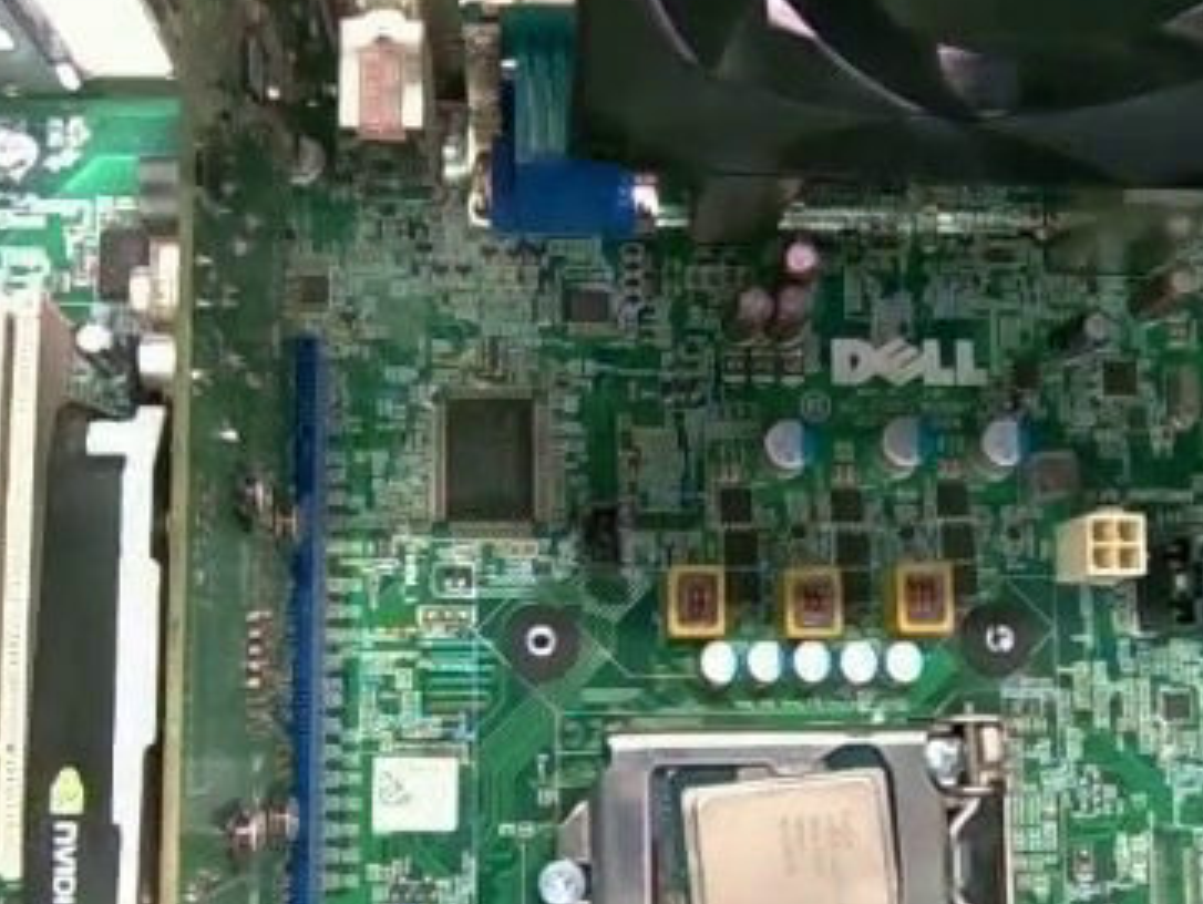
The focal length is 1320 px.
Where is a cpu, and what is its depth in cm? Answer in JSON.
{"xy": [795, 879], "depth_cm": 20.5}
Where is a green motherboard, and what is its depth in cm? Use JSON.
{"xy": [583, 752], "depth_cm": 21.0}
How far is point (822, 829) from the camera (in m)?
0.21
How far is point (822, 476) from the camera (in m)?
0.22
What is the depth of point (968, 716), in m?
0.21
